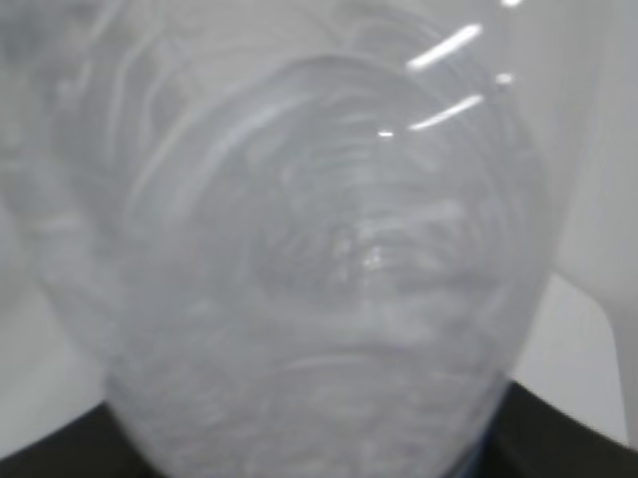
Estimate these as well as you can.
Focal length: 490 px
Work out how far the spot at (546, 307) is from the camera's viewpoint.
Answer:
449mm.
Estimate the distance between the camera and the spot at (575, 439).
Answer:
66mm.
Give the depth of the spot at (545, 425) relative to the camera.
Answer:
70mm.
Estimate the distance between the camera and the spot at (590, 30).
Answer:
361mm.
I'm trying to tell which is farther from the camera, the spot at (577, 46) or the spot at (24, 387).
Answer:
The spot at (577, 46).
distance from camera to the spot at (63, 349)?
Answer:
239mm.
